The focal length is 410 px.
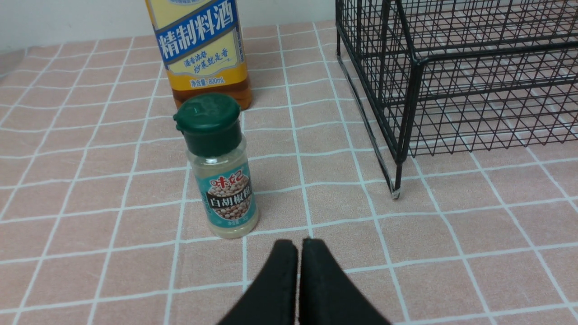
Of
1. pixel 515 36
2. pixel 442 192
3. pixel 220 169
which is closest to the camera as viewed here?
pixel 220 169

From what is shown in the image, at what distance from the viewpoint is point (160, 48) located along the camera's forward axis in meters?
0.36

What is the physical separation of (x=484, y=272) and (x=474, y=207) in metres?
0.06

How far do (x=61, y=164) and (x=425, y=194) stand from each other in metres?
0.32

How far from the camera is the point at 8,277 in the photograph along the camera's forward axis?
0.921 ft

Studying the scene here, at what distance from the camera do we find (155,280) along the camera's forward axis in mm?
273

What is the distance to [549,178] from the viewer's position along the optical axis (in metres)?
0.32

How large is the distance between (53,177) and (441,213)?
1.061ft

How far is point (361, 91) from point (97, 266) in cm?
29.5

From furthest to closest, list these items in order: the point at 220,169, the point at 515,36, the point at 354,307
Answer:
the point at 515,36
the point at 220,169
the point at 354,307

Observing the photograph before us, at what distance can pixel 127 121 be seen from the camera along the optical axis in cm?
41.2

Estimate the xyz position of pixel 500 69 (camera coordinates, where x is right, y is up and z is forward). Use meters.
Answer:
(0.230, 0.107, 0.450)

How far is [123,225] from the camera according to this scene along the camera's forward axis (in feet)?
1.02

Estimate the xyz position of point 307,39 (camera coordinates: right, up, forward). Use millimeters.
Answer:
(22, 166, 529)

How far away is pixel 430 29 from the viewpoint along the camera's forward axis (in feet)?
1.75

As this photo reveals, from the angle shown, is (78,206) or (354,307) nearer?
(354,307)

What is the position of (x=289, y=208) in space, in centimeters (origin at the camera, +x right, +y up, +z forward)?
(-0.1, -3.2, 31.4)

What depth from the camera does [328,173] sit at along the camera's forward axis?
342 millimetres

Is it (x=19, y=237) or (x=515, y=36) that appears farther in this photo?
(x=515, y=36)

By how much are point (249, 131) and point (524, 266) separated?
250 millimetres

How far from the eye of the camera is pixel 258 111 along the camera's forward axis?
0.42 m

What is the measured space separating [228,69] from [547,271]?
0.30m

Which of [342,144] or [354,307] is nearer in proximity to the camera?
[354,307]
